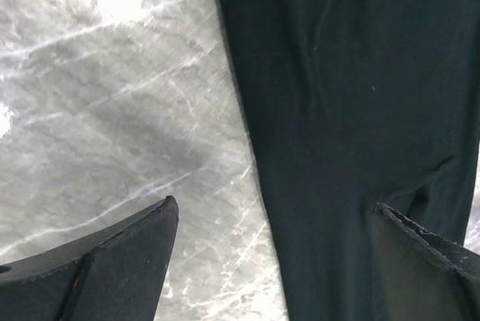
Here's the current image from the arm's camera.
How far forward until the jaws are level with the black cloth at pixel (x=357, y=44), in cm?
18.1
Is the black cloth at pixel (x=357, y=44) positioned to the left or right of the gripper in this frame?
right
